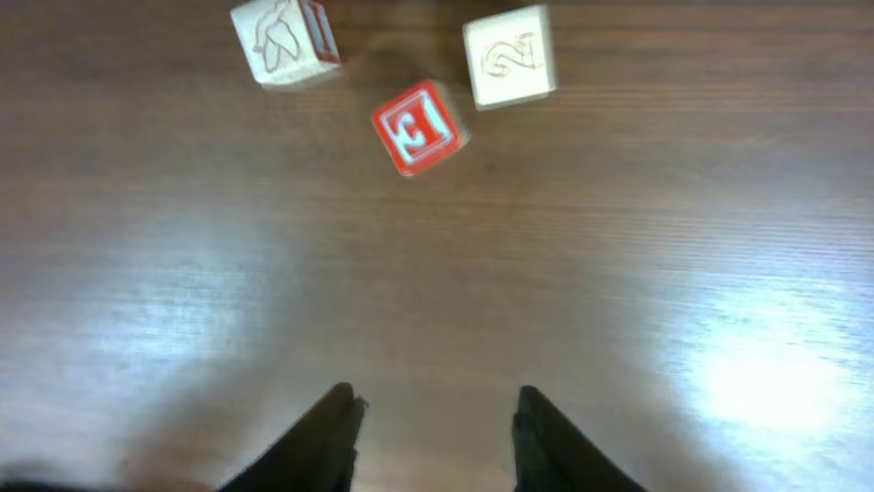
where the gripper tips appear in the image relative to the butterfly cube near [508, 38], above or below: below
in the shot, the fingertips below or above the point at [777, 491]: above
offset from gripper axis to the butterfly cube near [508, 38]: 3 centimetres to the right and 7 centimetres up
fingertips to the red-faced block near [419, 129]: 12 centimetres
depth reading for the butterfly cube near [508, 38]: 17 centimetres
